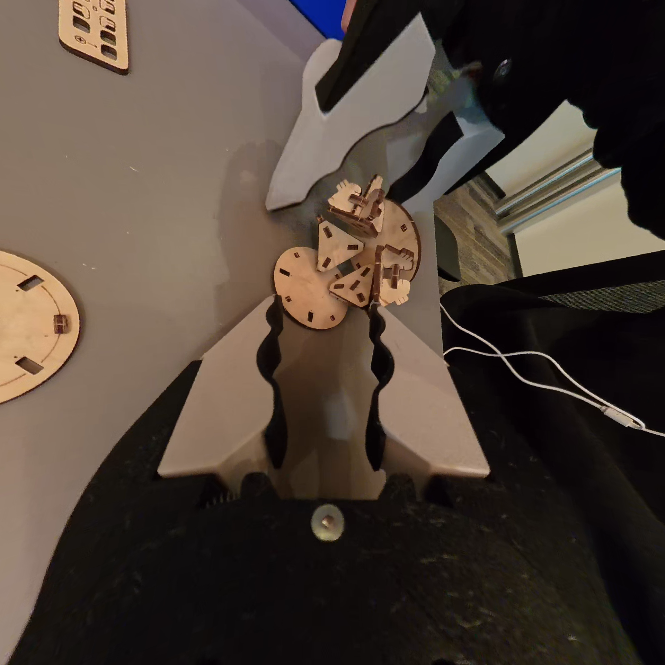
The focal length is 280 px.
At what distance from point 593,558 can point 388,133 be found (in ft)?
1.25

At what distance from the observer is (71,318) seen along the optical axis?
100 mm

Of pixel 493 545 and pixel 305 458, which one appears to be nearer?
pixel 493 545

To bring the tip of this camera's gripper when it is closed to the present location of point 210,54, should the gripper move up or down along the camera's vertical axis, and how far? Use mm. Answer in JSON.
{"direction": "up", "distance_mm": 162}

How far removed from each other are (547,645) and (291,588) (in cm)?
3.6

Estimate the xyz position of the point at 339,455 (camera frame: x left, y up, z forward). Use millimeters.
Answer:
(-4, -68, 153)

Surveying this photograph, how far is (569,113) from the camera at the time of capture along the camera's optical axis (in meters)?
2.17

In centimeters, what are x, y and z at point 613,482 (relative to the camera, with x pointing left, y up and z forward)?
(-17.1, -9.1, 16.9)

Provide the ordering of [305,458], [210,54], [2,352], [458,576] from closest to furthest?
[458,576]
[2,352]
[305,458]
[210,54]

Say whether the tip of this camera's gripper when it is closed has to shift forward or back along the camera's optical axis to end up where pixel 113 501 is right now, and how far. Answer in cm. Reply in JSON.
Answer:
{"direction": "back", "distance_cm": 9.6}

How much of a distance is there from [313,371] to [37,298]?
115mm

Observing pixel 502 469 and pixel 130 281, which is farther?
pixel 130 281

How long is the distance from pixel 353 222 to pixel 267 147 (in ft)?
0.30

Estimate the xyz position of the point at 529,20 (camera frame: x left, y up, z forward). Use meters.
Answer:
(-0.065, 0.103, 0.092)

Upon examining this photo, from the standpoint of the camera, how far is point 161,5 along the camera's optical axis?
164 millimetres

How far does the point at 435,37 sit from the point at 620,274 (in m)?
0.47

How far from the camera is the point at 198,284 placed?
0.13 metres

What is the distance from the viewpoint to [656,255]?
1.188 ft

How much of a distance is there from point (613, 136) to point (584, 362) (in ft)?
0.50

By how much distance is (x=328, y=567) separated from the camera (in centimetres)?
4.5

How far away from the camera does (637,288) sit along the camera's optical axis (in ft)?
1.22

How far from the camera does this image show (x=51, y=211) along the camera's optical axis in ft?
0.35

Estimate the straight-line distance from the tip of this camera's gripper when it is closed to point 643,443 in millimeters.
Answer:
217

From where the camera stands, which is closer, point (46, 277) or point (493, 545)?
point (493, 545)

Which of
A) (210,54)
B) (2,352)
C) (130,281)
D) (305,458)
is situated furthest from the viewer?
(210,54)

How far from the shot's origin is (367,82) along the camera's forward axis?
100 millimetres

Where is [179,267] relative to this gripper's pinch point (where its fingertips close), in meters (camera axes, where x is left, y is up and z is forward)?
(0.071, 0.016, -0.022)
